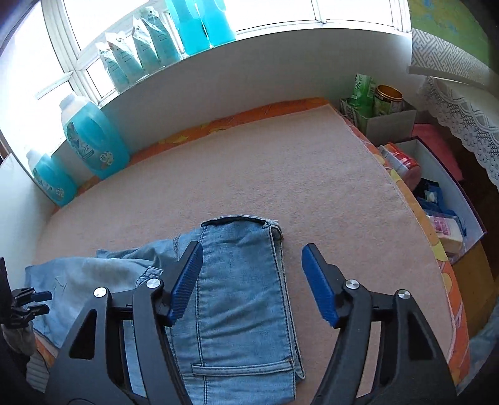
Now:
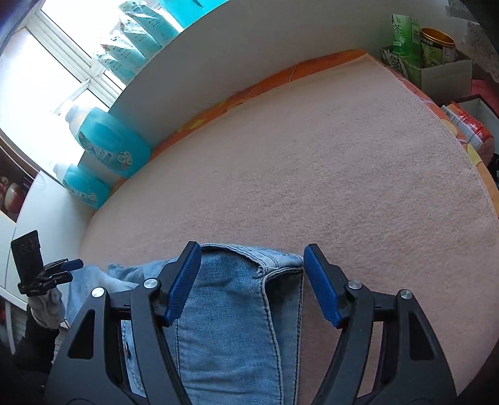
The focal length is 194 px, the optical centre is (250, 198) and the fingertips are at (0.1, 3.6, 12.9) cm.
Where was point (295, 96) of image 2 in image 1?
[269, 130]
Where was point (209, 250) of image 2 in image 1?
[221, 223]
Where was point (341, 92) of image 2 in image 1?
[304, 132]
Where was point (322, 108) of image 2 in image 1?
[290, 143]
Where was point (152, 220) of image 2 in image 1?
[143, 214]
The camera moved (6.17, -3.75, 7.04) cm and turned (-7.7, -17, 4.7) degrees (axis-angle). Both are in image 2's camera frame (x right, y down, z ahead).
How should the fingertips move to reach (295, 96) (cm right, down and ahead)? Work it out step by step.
Same point in image 1: (269, 130)
Lens distortion: too large to triangulate
Depth by eye ≈ 24.6 cm
Right of the camera ≈ 6.5 cm
Down from the camera ≈ -14.8 cm
Offset = (right, down, depth) - fingertips = (6.5, -14.8, 24.6) - (0.1, 3.6, 12.9) = (6.4, -18.4, 11.7) cm
Is that point where the fingertips would close? no
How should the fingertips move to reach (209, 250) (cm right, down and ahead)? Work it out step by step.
Same point in image 1: (221, 223)
Lens distortion: small
Without the rotation = (221, 223) rotated by (7.7, 17, -4.7) degrees = (280, 197)
Parallax in x = 280 - 209 = 71 px
Pixels from centre = 280 - 250 = 30 px
Depth = (focal length * move right - pixels from centre * move ahead) / parallax = (194 * 6.17 - 30 * 7.04) / 71 = (1196.98 - 211.2) / 71 = 985.78 / 71 = 13.9 cm
Right of the camera ≈ -3.1 cm
Down from the camera ≈ 3.9 cm
Offset = (right, down, depth) - fingertips = (-3.1, 3.9, 13.9) - (0.1, 3.6, 12.9) = (-3.2, 0.3, 1.0) cm
Is that point where the fingertips would close? maybe
